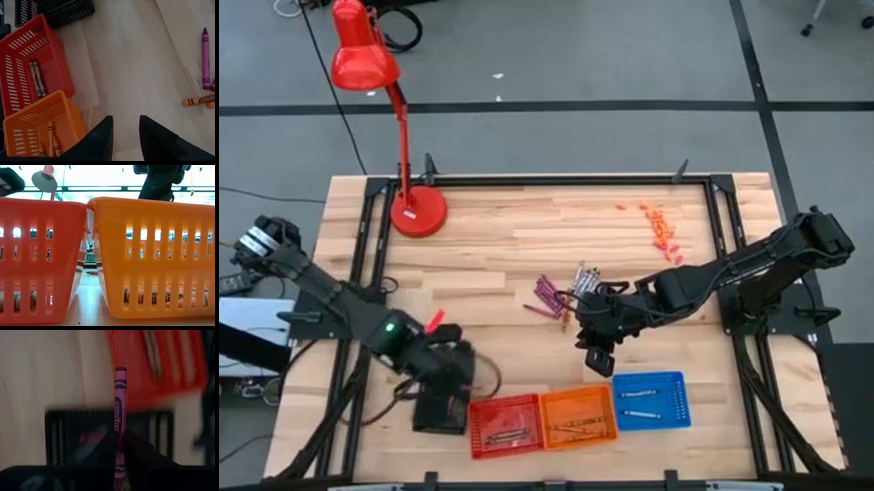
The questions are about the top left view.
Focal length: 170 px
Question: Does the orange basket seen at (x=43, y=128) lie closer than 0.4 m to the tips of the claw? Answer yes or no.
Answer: Yes.

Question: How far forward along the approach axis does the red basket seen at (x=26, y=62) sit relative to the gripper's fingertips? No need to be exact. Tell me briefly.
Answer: 0.24 m forward.

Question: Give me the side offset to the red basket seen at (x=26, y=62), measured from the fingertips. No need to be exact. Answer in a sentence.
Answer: My estimate is 0.18 m to the left.

